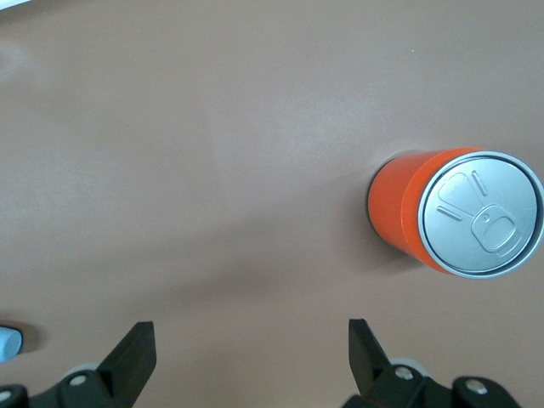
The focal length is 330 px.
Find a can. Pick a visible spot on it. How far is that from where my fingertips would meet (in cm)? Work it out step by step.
Where the fingertips would meet: pixel (252, 325), depth ≈ 16.4 cm
Can: pixel (460, 208), depth ≈ 41.7 cm
Forward = object depth - fingertip depth = 41.7 - 16.4 = 25.3 cm
Right of the fingertips ≈ 24.8 cm
Down from the fingertips ≈ -5.5 cm
Total distance = sqrt(forward^2 + right^2 + down^2) = sqrt(25.3^2 + 24.8^2 + (-5.5)^2) = 35.9 cm
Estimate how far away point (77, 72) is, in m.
0.601
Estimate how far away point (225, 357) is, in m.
0.661
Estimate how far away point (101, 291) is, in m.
0.648
